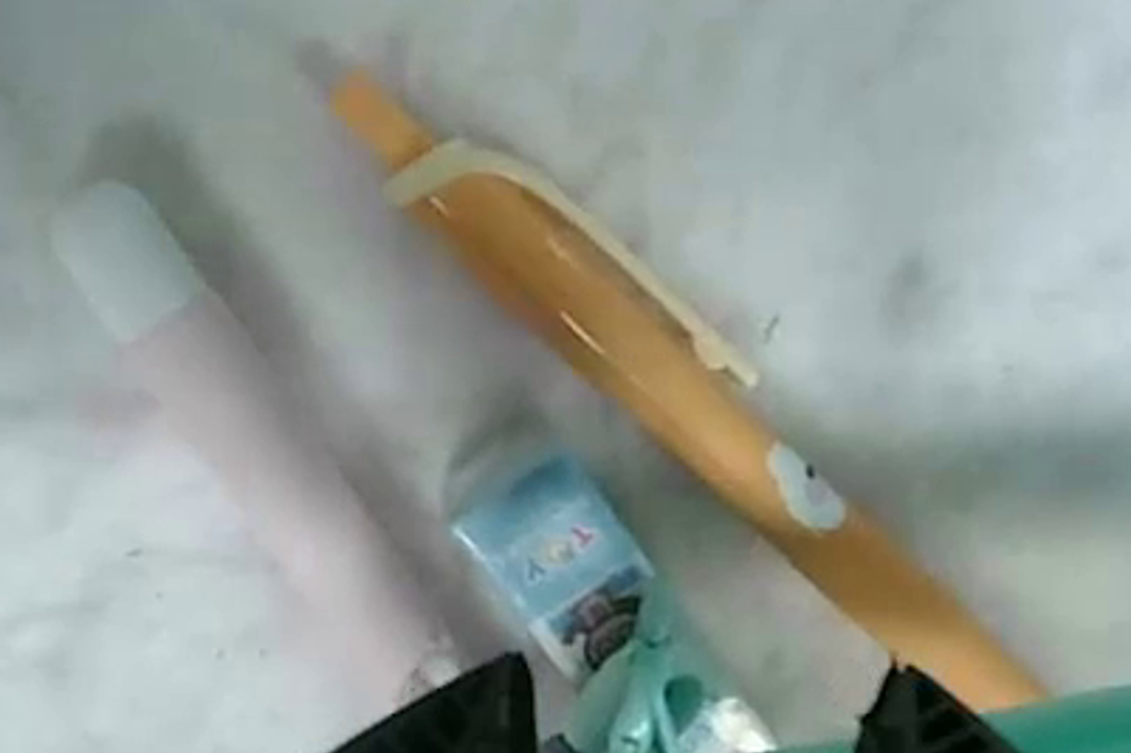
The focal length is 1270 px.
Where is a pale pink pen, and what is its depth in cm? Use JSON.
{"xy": [246, 458], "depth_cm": 14.7}
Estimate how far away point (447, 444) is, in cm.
16.1
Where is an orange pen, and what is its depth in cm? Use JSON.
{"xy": [661, 393], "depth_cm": 15.6}
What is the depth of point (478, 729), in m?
0.122
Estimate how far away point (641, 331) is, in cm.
15.3
